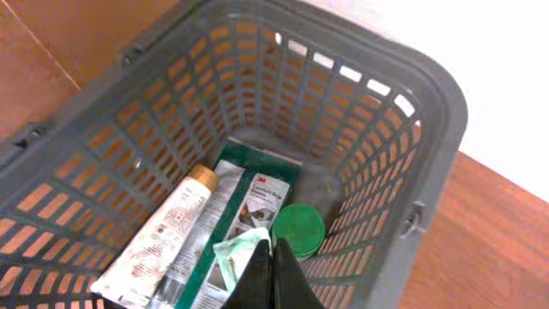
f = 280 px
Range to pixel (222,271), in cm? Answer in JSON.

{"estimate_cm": 38.7}

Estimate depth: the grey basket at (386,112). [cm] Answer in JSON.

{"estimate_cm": 32.2}

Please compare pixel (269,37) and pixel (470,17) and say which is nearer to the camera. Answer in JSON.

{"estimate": "pixel (269,37)"}

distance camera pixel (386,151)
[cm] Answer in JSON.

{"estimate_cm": 33.0}

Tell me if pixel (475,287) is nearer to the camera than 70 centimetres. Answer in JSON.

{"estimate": true}

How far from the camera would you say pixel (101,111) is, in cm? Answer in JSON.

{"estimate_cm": 25.9}

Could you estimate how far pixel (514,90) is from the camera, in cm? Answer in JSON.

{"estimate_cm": 43.2}

